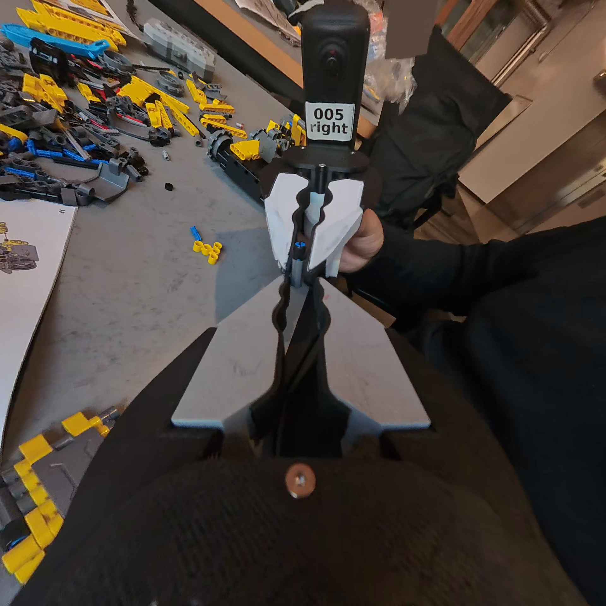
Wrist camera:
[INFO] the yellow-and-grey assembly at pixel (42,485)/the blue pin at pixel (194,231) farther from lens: the blue pin
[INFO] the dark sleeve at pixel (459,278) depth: 35 centimeters
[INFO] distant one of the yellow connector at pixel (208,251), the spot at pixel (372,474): the yellow connector at pixel (208,251)
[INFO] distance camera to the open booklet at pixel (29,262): 17 centimeters
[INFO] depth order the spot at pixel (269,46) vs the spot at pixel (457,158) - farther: the spot at pixel (457,158)
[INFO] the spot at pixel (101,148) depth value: 24 centimeters
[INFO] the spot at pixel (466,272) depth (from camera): 35 centimeters
